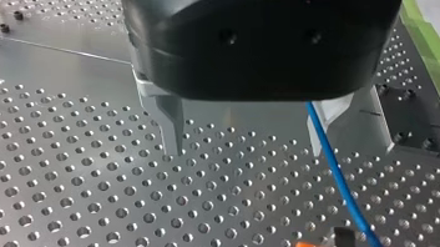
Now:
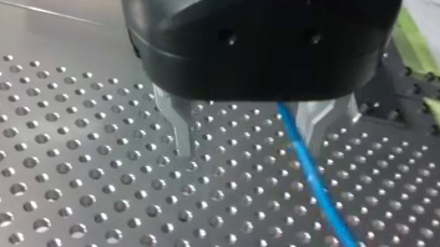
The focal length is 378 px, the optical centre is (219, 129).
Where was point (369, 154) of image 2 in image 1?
[402, 180]
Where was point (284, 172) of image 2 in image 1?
[320, 197]
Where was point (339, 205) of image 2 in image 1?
[373, 227]
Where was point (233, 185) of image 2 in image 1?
[273, 207]
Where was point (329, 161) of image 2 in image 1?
[363, 187]
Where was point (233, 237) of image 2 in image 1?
out of view
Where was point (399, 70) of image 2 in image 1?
[433, 101]
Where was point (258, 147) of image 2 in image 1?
[296, 174]
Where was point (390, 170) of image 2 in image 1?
[423, 195]
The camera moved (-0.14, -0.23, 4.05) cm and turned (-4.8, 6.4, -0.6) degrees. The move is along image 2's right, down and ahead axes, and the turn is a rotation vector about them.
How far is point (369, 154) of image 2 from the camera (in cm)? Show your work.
In image 1: (402, 180)
Lens distortion: small
Corrected for the turn = (402, 180) rotated by (4.8, -6.4, 0.6) degrees = (351, 148)
Parallax in x = 351 - 369 = -18 px
Pixels from centre = 351 - 219 = 132 px
Depth = (focal length * move right - pixels from centre * move ahead) / parallax = (378 * (-0.14) - 132 * 4.05) / (-18) = (-52.92 - 534.6) / (-18) = -587.52 / (-18) = 32.6 cm
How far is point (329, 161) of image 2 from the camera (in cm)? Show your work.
In image 1: (363, 187)
Lens distortion: small
Corrected for the turn = (363, 187) rotated by (4.8, -6.4, 0.6) degrees = (315, 155)
Parallax in x = 315 - 329 = -14 px
Pixels from centre = 315 - 219 = 96 px
Depth = (focal length * move right - pixels from centre * move ahead) / parallax = (378 * (-0.14) - 96 * 4.05) / (-14) = (-52.92 - 388.8) / (-14) = -441.72 / (-14) = 31.6 cm
